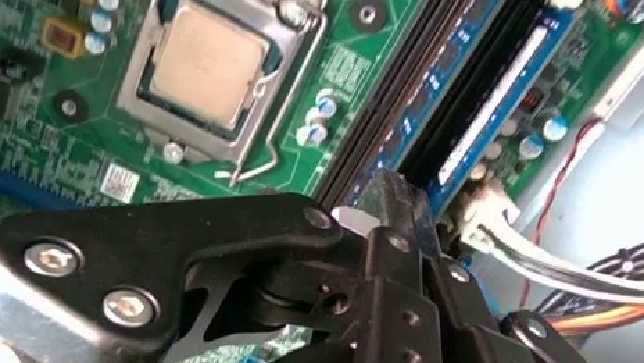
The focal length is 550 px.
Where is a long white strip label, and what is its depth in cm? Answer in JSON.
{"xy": [539, 35], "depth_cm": 15.7}
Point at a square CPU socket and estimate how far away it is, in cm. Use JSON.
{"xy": [208, 59], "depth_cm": 17.3}
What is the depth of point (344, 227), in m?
0.130
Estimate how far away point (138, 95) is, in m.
0.179
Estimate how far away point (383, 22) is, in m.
0.173
